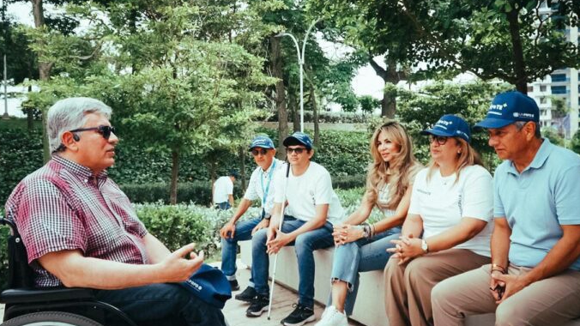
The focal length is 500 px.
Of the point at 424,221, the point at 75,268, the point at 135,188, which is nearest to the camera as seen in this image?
the point at 75,268

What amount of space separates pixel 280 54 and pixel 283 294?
1568cm

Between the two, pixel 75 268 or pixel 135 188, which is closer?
pixel 75 268

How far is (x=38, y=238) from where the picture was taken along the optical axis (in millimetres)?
2080

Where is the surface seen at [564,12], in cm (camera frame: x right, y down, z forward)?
(237, -130, 427)

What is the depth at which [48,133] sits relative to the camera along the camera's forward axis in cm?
251

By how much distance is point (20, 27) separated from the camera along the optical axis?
37.5 feet

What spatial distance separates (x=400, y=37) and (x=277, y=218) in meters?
2.91

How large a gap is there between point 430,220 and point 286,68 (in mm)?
17599

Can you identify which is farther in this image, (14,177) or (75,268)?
(14,177)

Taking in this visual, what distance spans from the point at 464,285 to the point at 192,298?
63.8 inches

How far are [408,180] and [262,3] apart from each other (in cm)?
1042

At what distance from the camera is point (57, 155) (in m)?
2.43

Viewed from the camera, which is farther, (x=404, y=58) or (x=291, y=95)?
(x=291, y=95)

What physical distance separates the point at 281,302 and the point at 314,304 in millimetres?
378

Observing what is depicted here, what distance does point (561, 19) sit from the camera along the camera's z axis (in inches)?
212

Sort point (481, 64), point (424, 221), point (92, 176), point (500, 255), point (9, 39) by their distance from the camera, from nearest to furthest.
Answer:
point (92, 176), point (500, 255), point (424, 221), point (481, 64), point (9, 39)

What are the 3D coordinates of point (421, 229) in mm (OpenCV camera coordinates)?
(976, 492, 3686)

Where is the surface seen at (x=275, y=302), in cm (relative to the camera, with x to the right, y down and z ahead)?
(-15, 146, 525)

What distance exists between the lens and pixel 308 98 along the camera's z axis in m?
26.3

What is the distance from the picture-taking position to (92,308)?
2.19 metres

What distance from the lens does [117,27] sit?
32.7 feet

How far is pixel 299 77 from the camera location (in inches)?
837
